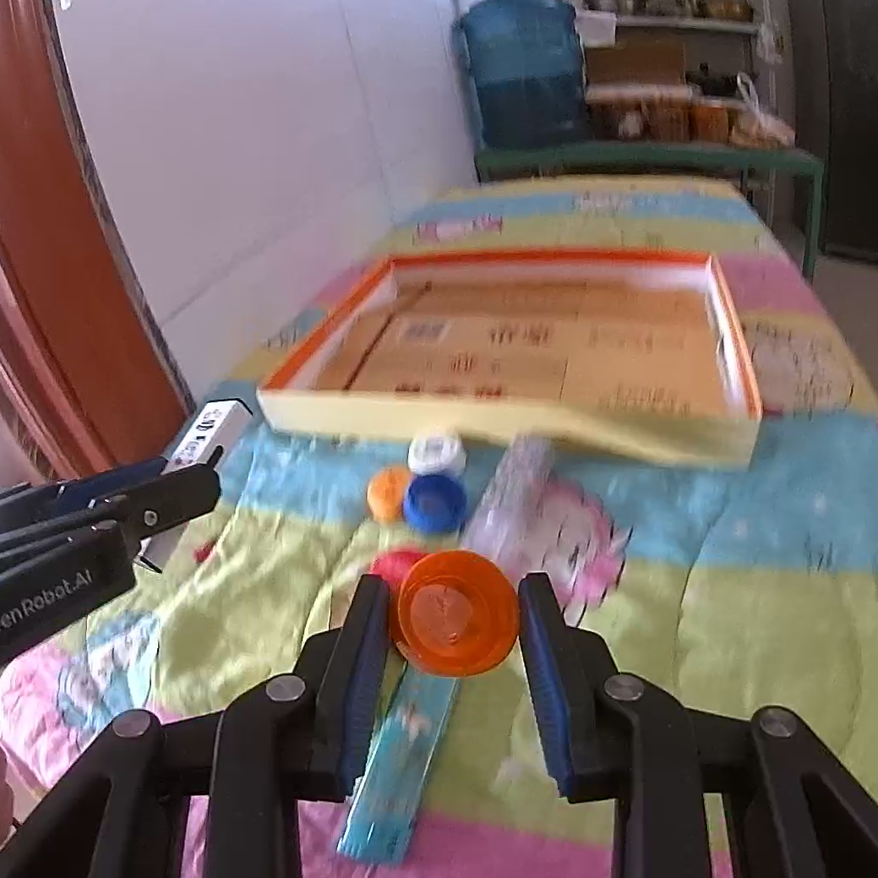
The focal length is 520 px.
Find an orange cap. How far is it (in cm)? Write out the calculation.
Location: (457, 613)
Endpoints: (454, 549), (454, 678)
Span in the image = 678 - 549 = 129 px
Actual span ≈ 3.0 cm
Depth = focal length × actual span / span in the image = 520 × 3.0 / 129 = 12.1 cm
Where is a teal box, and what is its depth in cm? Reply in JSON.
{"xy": [402, 750], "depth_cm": 16.2}
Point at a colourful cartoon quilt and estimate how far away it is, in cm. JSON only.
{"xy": [757, 608], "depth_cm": 18.5}
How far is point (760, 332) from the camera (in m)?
0.34
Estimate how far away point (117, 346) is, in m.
0.31
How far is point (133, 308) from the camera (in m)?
0.32
